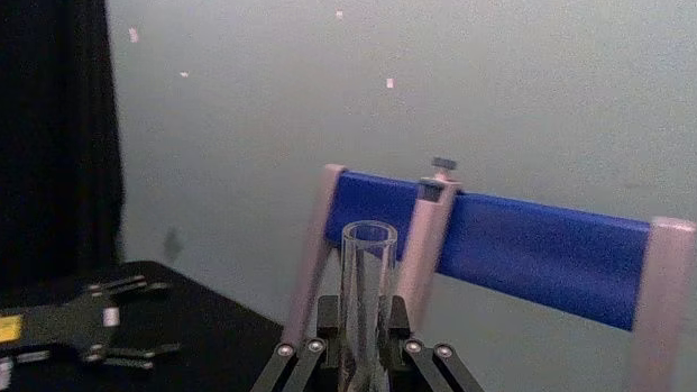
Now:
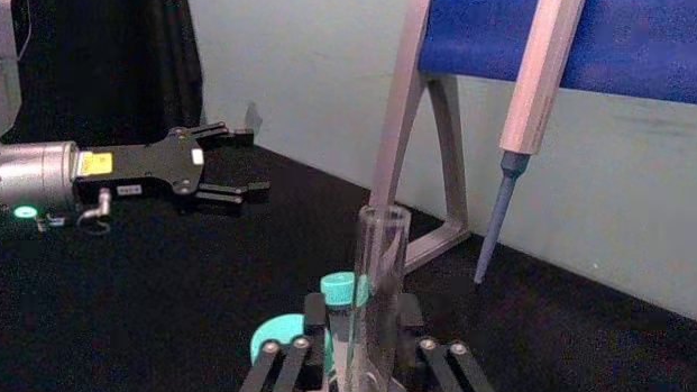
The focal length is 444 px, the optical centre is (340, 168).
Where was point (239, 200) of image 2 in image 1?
[149, 365]
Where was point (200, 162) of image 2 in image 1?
[113, 322]
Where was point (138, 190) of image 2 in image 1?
[42, 356]
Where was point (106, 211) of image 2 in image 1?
[2, 385]
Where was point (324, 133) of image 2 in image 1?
[244, 266]
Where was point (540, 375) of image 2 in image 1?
out of view
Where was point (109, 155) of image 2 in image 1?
[15, 319]
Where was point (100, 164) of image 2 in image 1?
[5, 330]
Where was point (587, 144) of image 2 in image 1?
[471, 300]
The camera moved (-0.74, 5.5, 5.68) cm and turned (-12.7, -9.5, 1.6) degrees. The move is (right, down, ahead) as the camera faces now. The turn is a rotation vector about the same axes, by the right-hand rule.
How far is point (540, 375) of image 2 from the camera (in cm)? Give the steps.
In image 1: out of view, so can't triangulate
Depth ≈ 32.0 cm
